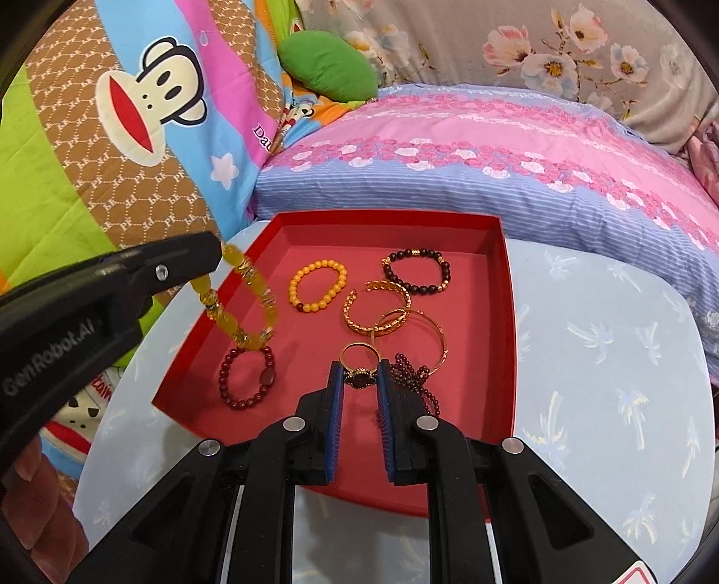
<question>Find the distance between the point at (413, 222) and the camera.
A) 546mm
B) 257mm
C) 375mm</question>
<answer>B</answer>
<question>depth from camera for the point at (328, 170)
A) 377mm
B) 632mm
C) 1059mm</question>
<answer>A</answer>
<question>Report the depth value at the point at (588, 315).
A) 189mm
B) 285mm</question>
<answer>A</answer>
<question>What is the distance between the point at (328, 170) and the point at (588, 315), measured point to point?
A) 377mm
B) 210mm</question>
<answer>A</answer>
<question>Which object has the greater depth, the point at (398, 195) or the point at (462, 118)?
A) the point at (398, 195)
B) the point at (462, 118)</question>
<answer>B</answer>
<question>What's the range from the camera to the point at (312, 157)?
A) 214mm
B) 54mm
C) 425mm
D) 108mm</question>
<answer>C</answer>
